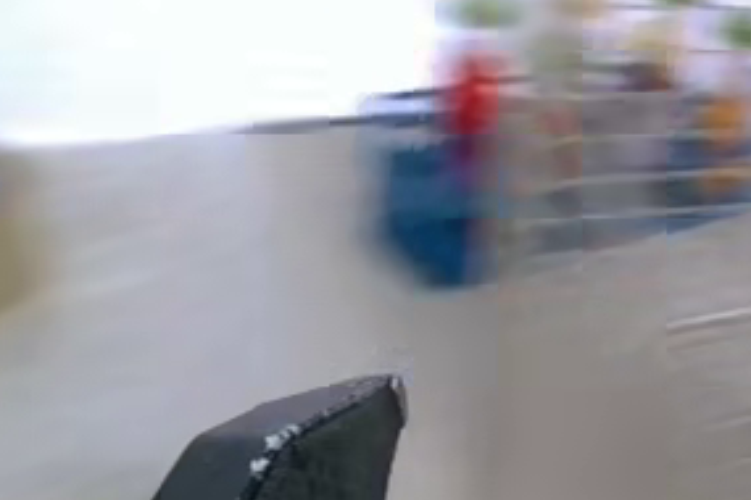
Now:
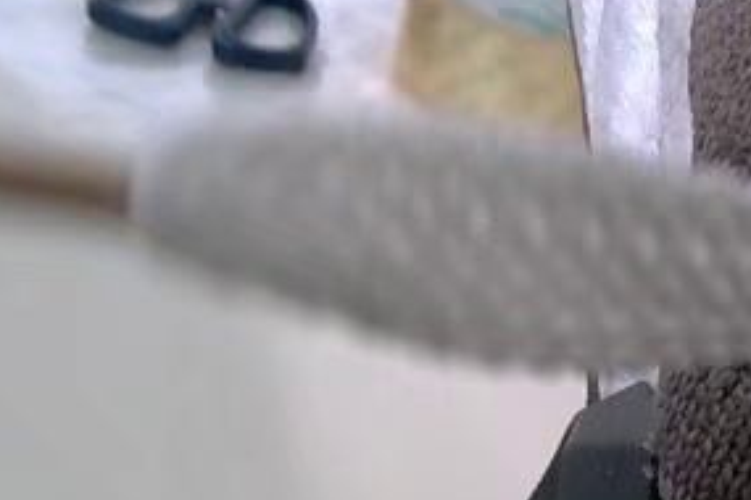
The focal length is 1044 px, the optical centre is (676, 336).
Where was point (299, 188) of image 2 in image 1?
out of view
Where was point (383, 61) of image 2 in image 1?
out of view
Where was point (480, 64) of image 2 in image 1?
out of view
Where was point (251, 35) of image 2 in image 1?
out of view
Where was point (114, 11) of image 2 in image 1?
out of view
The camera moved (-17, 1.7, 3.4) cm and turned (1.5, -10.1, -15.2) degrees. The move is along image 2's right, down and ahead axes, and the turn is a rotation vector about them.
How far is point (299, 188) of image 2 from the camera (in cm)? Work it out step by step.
In image 1: out of view, so can't triangulate
Depth ≈ 5.6 cm
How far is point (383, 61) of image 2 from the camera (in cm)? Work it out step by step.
In image 1: out of view, so can't triangulate
Depth ≈ 48.7 cm
